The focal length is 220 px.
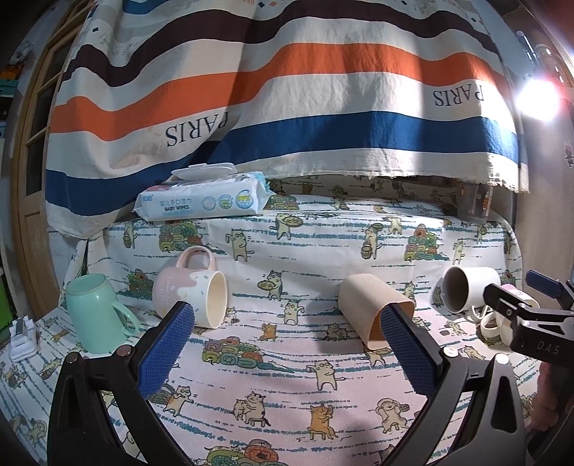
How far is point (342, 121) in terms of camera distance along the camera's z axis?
12.67 inches

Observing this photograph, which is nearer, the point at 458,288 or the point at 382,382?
the point at 382,382

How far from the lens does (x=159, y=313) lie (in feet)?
0.841

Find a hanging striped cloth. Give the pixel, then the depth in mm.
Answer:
(287, 108), 309 mm

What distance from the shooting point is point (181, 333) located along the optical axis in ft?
0.296

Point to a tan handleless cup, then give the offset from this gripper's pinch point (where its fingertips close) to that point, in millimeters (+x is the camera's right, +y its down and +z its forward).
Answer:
(373, 310), offset (101, 47, 100)

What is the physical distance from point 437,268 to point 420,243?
0.233ft

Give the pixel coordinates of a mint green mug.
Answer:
(95, 312)

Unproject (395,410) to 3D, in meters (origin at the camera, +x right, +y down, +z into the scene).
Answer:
(0.104, 0.162, 0.142)

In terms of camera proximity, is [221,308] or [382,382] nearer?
[382,382]

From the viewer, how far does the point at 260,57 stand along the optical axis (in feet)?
0.970

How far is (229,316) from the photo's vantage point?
0.319 meters

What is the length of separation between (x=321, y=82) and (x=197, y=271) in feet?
1.148

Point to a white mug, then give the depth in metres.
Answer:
(470,289), 0.254 metres

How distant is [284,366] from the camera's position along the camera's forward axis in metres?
0.213

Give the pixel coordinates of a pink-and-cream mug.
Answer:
[190, 298]

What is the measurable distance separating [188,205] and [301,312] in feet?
0.767

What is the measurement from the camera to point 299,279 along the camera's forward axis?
0.330 m

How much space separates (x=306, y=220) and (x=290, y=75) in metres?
0.238

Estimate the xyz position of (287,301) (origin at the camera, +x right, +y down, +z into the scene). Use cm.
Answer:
(0.2, 9.8, 34.1)

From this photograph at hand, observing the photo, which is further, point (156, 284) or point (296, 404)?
point (156, 284)

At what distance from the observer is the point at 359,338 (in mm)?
264
